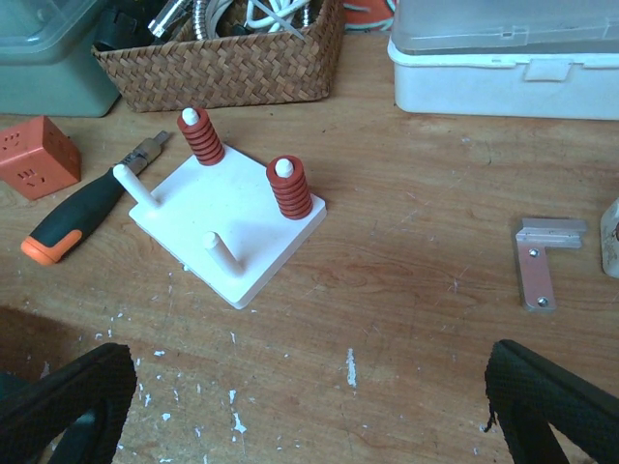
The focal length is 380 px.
Input: What's the lateral misalignment of the metal bracket at (542,261) relative to the jaws?
(a) left 18 cm
(b) right 18 cm
Output: b
Input: The metal bracket at (542,261) — how far ahead of the fingertips along the approach axis?
(a) 33 cm
(b) 18 cm
Output: b
